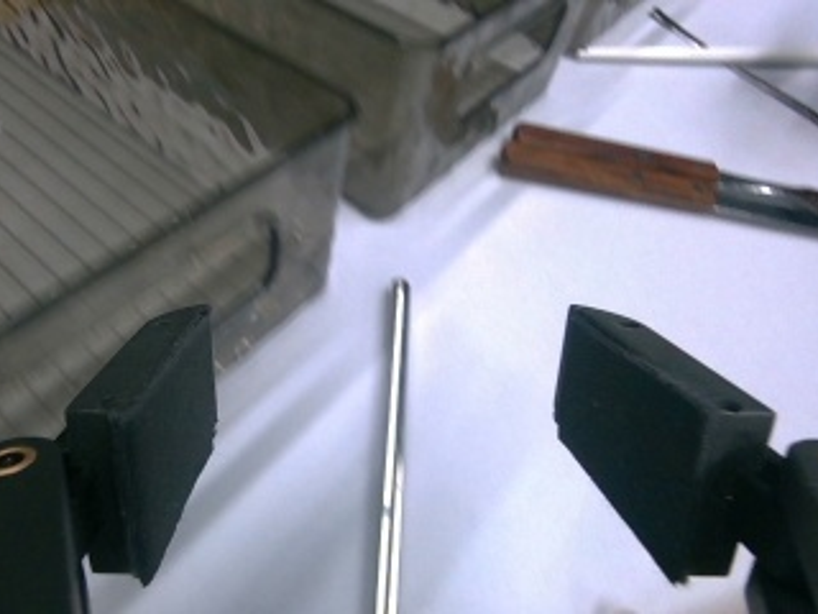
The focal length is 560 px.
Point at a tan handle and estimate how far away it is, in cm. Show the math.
Location: (561, 159)
Edges: (504, 146), (715, 189)
Apparent size = √((715 - 504)² + (189 - 146)²) = 215 px
True size ≈ 9.9 cm
Depth = focal length · true size / apparent size = 560 · 9.9 / 215 = 25.8 cm
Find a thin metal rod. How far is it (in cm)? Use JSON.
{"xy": [400, 341], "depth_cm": 19.9}
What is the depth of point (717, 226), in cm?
25.2
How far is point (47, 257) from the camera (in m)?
0.20
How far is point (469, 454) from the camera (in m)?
0.18
